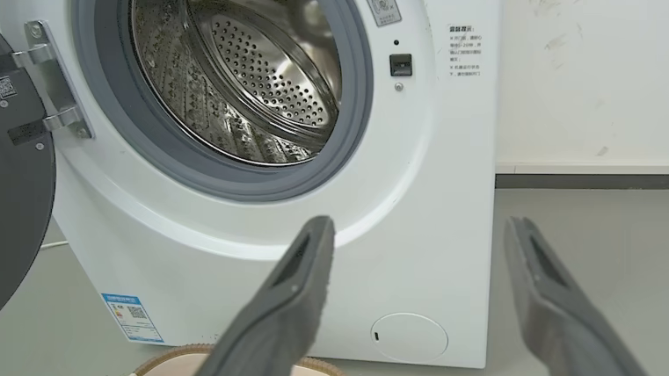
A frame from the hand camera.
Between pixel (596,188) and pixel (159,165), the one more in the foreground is pixel (159,165).
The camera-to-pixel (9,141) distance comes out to 53 cm.
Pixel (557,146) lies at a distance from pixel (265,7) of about 72 cm.
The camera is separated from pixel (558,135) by 98 cm.
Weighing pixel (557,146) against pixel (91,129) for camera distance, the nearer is pixel (91,129).
